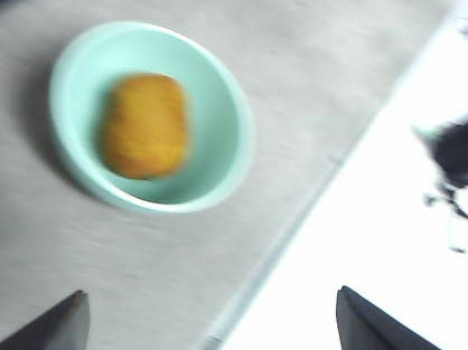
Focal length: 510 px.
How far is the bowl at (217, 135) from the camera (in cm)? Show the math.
Physical span ≈ 12.6 cm
Edge pixels: (50, 117), (251, 117)
Span in pixels = 251 - 50 = 201 px
Distance = focal length × physical span / span in pixels = 510 × 12.6 / 201 = 32.0 cm
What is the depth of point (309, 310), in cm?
36.8
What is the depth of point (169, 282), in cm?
32.4
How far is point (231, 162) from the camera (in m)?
0.32
